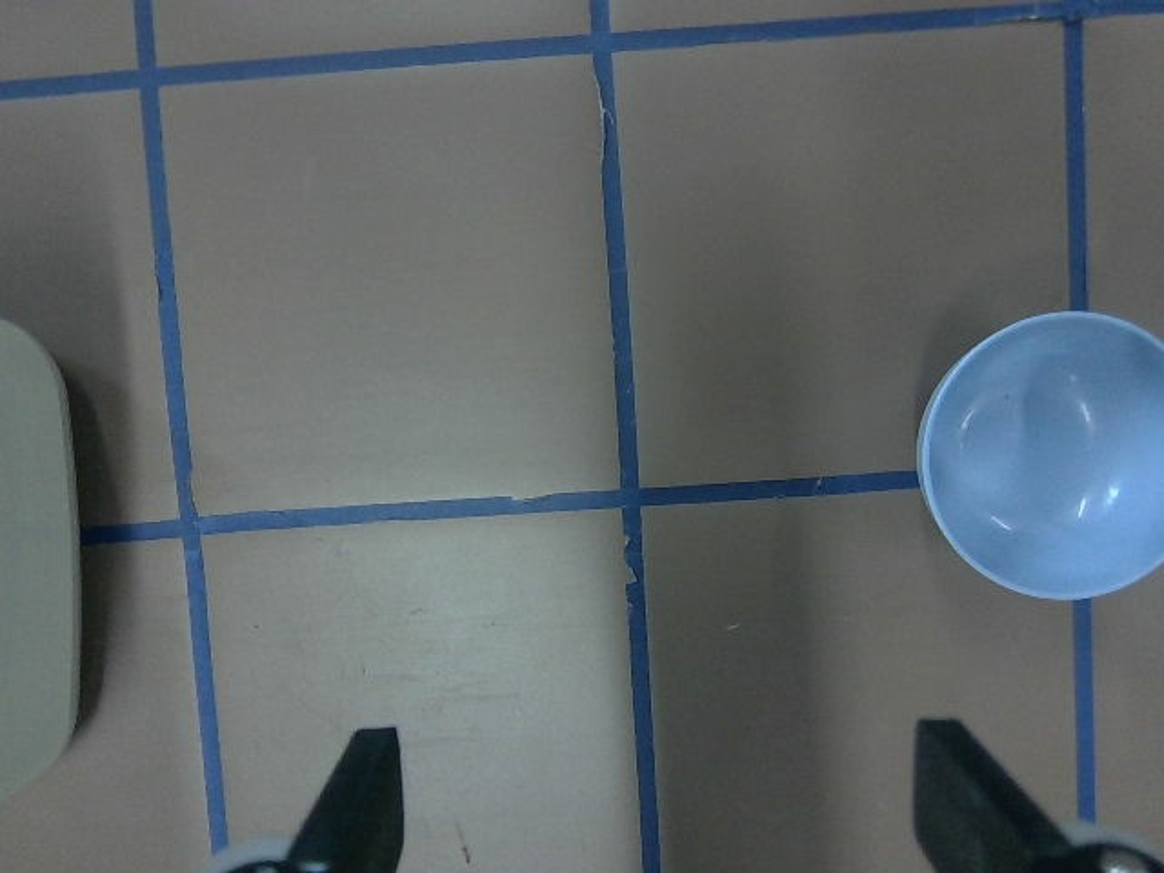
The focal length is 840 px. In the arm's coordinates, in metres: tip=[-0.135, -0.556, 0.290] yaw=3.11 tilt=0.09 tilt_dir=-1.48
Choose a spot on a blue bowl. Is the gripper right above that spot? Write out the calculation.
Blue bowl: at (1041, 441)
Spot straight below the gripper: (621, 535)
Gap right in the image ≈ 0.223 m
Gap up in the image ≈ 0.047 m
Image right, in the arm's axes = (cos(yaw), sin(yaw)) = (cos(3.11), sin(3.11)) = (-1.000, 0.032)
Image up, in the arm's axes = (-sin(yaw), cos(yaw)) = (-0.032, -1.000)
Move = gap right · image right + gap up · image up = 0.223 · (-1.000, 0.032) + 0.047 · (-0.032, -1.000) = (-0.225, -0.040) m
New position = tip + move = (-0.135, -0.556) + (-0.225, -0.040) = (-0.360, -0.596) m
Distance to move = √((-0.225)² + (-0.040)²) = 0.229 m
Lined up (within 0.02 m)? 0.229 ≥ 0.02, so no
